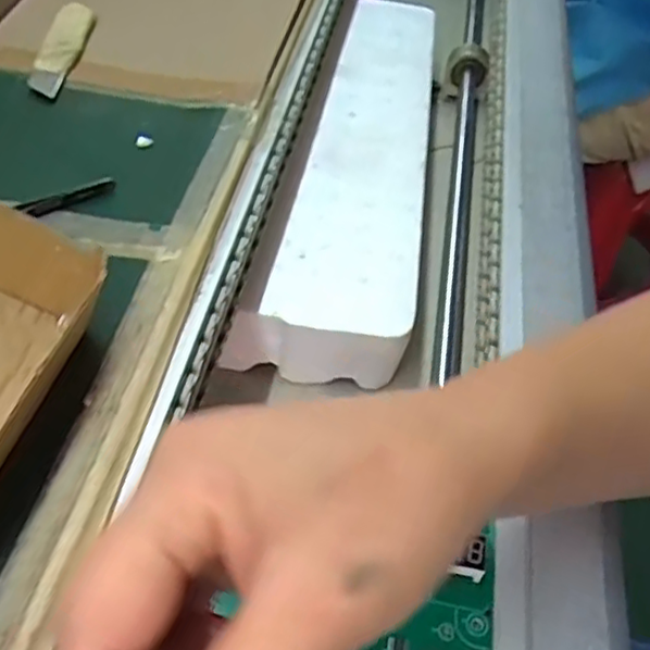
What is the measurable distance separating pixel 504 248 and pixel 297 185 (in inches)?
6.55

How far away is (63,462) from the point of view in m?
0.279

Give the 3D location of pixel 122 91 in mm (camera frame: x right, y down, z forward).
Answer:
(-129, -149, 466)

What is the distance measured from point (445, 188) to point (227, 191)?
0.244 metres

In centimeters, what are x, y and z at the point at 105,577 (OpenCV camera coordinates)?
(-4.5, 5.1, 14.9)

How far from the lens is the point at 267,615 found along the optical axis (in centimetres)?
15.5

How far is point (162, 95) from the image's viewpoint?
0.465 meters

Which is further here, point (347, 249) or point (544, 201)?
point (347, 249)

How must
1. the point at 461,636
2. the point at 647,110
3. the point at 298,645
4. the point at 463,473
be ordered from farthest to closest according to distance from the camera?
the point at 647,110, the point at 461,636, the point at 463,473, the point at 298,645

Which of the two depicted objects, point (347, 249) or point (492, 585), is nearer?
point (492, 585)

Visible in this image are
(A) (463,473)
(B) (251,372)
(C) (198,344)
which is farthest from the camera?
(B) (251,372)

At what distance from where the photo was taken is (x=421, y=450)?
0.560 feet

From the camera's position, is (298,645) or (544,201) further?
(544,201)

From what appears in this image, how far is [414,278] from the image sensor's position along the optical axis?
1.455 ft

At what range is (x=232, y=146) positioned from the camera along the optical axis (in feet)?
1.403

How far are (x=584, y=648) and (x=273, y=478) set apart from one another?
0.155 m

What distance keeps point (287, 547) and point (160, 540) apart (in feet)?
0.088

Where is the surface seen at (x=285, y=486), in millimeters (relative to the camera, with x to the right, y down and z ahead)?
(-9, 36, 161)

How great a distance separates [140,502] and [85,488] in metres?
0.131

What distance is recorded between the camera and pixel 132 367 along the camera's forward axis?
0.310 meters

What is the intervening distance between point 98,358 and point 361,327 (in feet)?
0.520

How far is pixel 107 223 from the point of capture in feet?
1.230

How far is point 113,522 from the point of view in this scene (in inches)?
6.01
